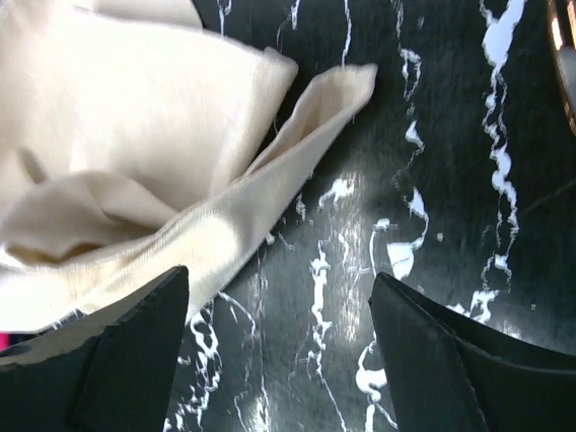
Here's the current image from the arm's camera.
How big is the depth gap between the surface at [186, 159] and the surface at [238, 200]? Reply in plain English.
Roughly 6.7 cm farther from the camera.
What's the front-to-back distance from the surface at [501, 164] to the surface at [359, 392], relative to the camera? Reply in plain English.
Looks like 5.6 cm.
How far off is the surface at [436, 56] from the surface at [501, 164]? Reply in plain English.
The distance is about 5.6 cm.
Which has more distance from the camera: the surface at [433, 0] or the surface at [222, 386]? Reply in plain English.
Farther: the surface at [222, 386]
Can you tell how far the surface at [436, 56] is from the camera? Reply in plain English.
It's roughly 18.1 cm from the lens.
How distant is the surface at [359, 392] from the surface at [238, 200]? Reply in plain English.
~14.0 cm
